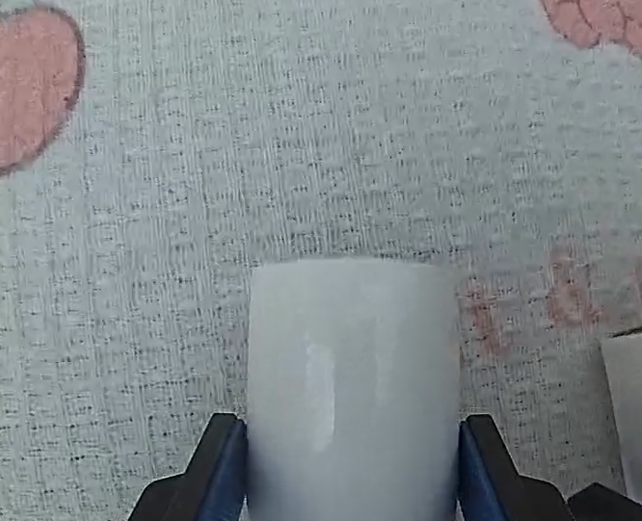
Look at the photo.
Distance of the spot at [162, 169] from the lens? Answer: 13.9 centimetres
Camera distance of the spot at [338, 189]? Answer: 14.4 centimetres
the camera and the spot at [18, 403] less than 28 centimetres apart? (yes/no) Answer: Yes
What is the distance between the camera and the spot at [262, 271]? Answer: 11.3 centimetres
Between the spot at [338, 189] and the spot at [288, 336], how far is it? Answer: 5.0 centimetres
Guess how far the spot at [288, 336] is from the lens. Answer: 10.6 centimetres
